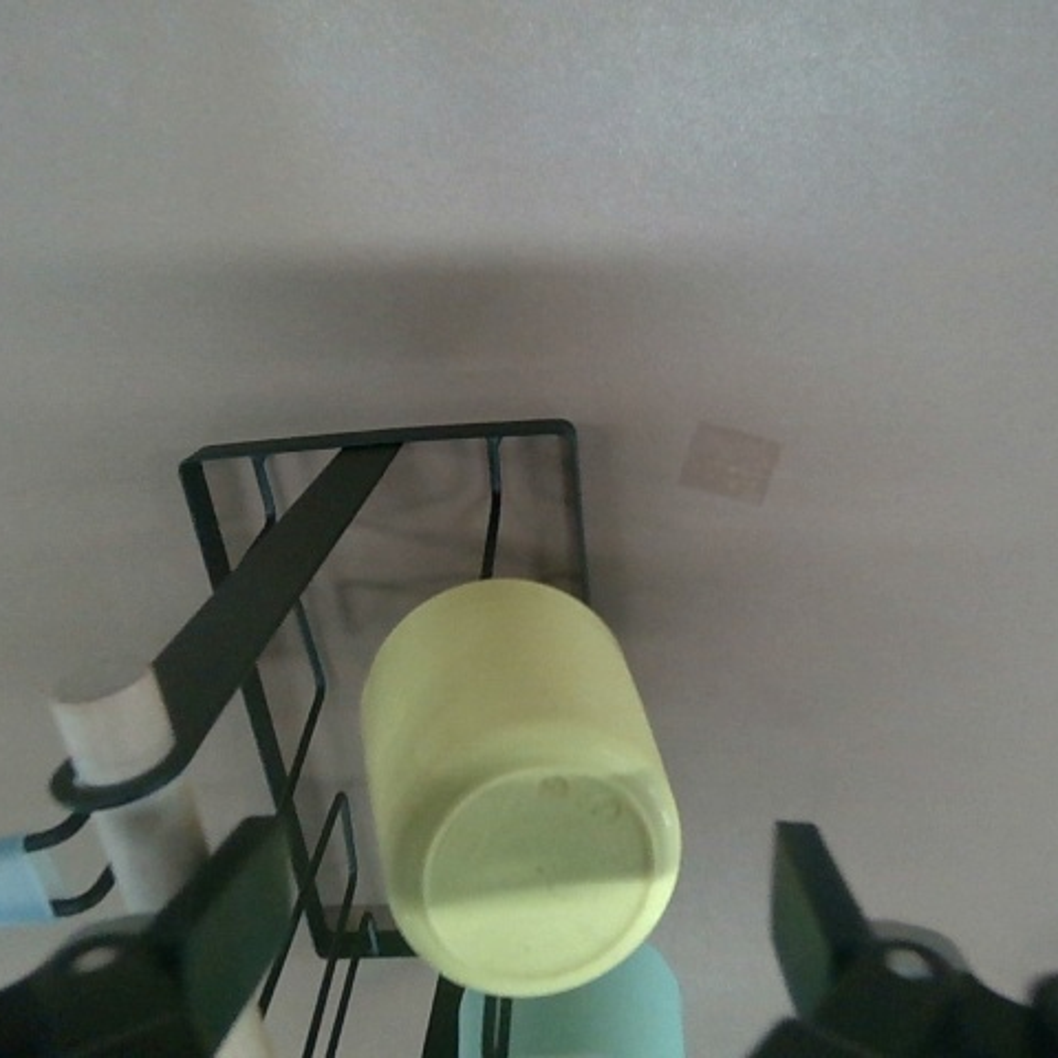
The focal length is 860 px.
Question: Find the true width of the yellow cup near (514, 794).
[a] 5.8 cm
[b] 3.3 cm
Answer: [a] 5.8 cm

Question: Given the yellow cup near (514, 794) and the green cup near (574, 1021), return the one closer to the camera.
[a] the yellow cup
[b] the green cup
Answer: [a] the yellow cup

Question: Sanity check: how long is the yellow cup near (514, 794) really?
[a] 5.7 cm
[b] 9.6 cm
[c] 2.0 cm
[d] 3.4 cm
Answer: [b] 9.6 cm

